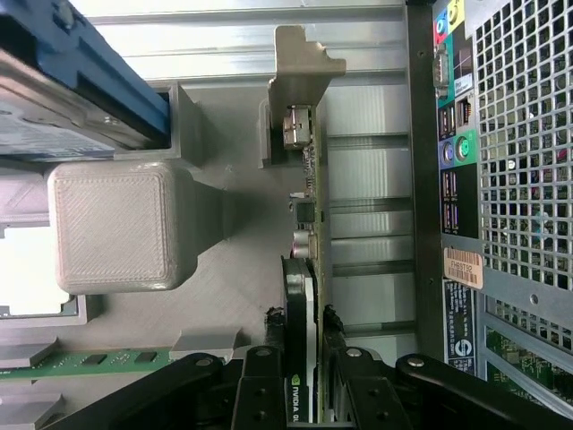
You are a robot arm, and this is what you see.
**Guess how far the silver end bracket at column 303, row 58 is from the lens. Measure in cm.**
Around 9.6 centimeters.

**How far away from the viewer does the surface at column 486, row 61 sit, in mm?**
Around 161 millimeters.

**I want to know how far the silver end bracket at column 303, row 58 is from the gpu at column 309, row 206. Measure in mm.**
Around 63 millimeters.

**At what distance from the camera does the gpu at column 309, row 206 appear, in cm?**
Around 14.6 centimeters.

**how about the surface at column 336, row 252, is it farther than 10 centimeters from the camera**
Yes.

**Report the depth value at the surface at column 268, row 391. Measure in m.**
Around 0.083 meters.

